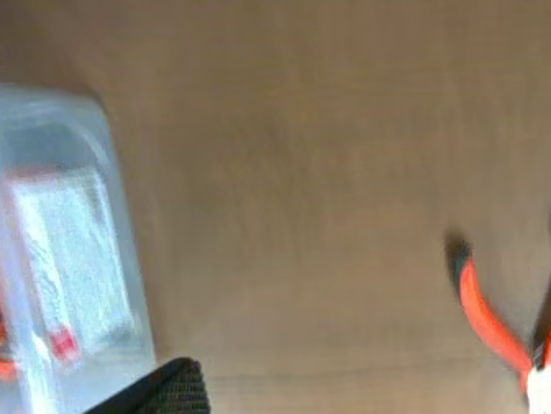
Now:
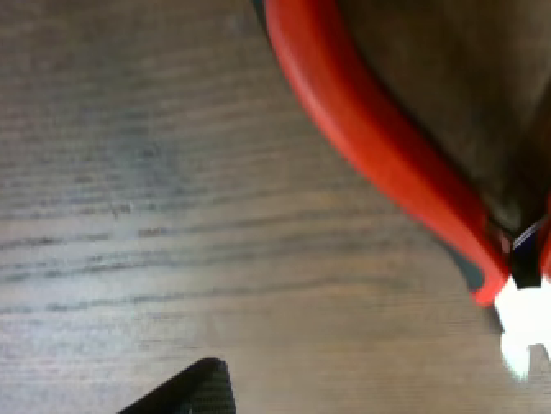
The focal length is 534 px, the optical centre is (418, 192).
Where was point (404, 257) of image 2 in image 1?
[490, 368]
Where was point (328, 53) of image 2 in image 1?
[476, 293]
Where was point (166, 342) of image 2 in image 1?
[379, 413]
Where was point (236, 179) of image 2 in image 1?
[429, 335]
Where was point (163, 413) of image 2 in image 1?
on the gripper
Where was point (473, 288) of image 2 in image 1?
[518, 377]
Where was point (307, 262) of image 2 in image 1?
[451, 370]
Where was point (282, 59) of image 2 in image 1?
[462, 294]
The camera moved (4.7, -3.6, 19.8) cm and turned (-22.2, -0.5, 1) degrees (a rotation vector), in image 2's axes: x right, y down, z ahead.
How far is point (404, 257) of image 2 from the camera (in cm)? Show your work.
Same point in image 1: (490, 368)
Lens distortion: small
With the camera's turn undone = (490, 368) rotated by (22.2, 0.5, -1) degrees = (492, 154)
Disparity in y = 154 - 257 = -103 px
Pixels from centre = 154 - 192 = -38 px
Depth = (focal length * move down - pixels from centre * move ahead) / disparity = (534 * (-3.6) - (-38) * 19.8) / (-103) = (-1922.4 - (-752.4)) / (-103) = -1170 / (-103) = 11.4 cm
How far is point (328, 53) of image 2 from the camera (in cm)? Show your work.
Same point in image 1: (476, 293)
Lens distortion: small
With the camera's turn undone = (476, 293) rotated by (22.2, 0.5, -1) degrees = (481, 82)
Disparity in x = 481 - 328 = 153 px
Pixels from centre = 481 - 418 = 63 px
Depth = (focal length * move right - pixels from centre * move ahead) / disparity = (534 * 4.7 - 63 * 19.8) / 153 = (2509.8 - 1247.4) / 153 = 1262.4 / 153 = 8.3 cm
